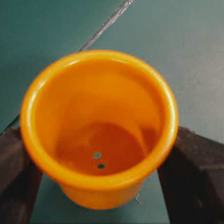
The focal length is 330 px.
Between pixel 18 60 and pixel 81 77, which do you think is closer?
pixel 81 77

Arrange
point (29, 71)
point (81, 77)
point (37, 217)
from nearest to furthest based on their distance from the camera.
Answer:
point (81, 77), point (37, 217), point (29, 71)

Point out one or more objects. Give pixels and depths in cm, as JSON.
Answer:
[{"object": "cup", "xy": [98, 124], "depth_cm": 15.8}]

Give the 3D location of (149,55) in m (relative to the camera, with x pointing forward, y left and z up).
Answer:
(0.211, -0.024, 0.036)

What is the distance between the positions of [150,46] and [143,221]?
0.363 feet

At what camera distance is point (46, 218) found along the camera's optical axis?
0.16 meters

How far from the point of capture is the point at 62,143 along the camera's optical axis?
0.15 meters

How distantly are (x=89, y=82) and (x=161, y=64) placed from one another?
3.32 inches

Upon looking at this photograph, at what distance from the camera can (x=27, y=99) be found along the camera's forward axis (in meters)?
0.12

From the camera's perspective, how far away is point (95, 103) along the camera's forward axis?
14.8 centimetres

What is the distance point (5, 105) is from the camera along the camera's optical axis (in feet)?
0.63

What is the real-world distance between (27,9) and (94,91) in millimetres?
129

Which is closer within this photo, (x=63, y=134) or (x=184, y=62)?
(x=63, y=134)

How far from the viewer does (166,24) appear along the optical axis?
226 millimetres

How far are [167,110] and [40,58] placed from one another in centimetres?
11.9

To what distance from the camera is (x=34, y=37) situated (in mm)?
221

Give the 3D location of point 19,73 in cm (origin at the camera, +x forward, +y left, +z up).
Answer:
(20.5, 5.9, 2.4)

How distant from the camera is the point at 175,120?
11.5 centimetres
